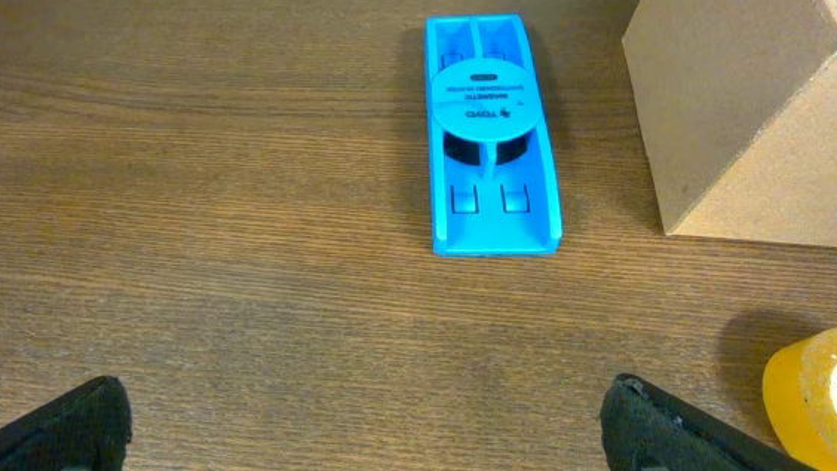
<question>The box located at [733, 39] closer than 400 mm to the fingertips?</question>
<answer>yes</answer>
